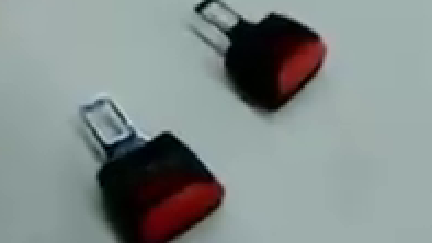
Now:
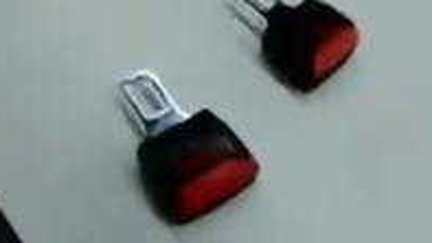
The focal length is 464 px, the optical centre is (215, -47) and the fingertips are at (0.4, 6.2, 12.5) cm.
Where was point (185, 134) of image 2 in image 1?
[146, 158]
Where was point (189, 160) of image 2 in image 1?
[151, 185]
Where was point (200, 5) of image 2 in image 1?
[162, 27]
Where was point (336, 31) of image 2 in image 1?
[301, 46]
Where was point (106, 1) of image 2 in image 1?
[67, 26]
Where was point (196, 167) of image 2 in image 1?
[158, 192]
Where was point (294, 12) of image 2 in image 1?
[257, 28]
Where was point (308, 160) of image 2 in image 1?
[277, 180]
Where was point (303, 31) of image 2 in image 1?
[267, 48]
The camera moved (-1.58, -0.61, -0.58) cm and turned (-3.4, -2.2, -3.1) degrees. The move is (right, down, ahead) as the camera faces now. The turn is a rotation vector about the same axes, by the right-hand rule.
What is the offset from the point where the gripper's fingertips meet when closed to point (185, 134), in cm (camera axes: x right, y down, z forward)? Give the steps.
Match in image 1: (146, 158)
Lens distortion: too large to triangulate
Depth ≈ 22.3 cm
Right of the camera ≈ -1.6 cm
Down from the camera ≈ 9.2 cm
Offset = (right, down, depth) − fingertips = (-1.6, 9.2, 22.3) − (0.4, 6.2, 12.5) = (-2.0, 3.0, 9.8) cm
Between the fingers? no
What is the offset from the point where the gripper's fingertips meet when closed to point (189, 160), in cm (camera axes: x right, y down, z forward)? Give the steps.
Match in image 1: (151, 185)
Lens distortion: too large to triangulate
Depth ≈ 21.1 cm
Right of the camera ≈ -1.3 cm
Down from the camera ≈ 10.2 cm
Offset = (right, down, depth) − fingertips = (-1.3, 10.2, 21.1) − (0.4, 6.2, 12.5) = (-1.7, 4.0, 8.6) cm
Between the fingers? no
